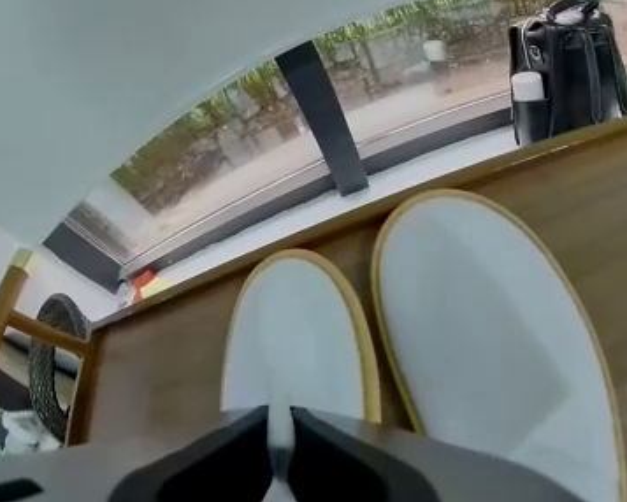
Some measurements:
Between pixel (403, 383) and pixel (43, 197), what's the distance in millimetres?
824
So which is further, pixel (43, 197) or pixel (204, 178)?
pixel (204, 178)
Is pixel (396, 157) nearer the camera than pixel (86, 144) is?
No.
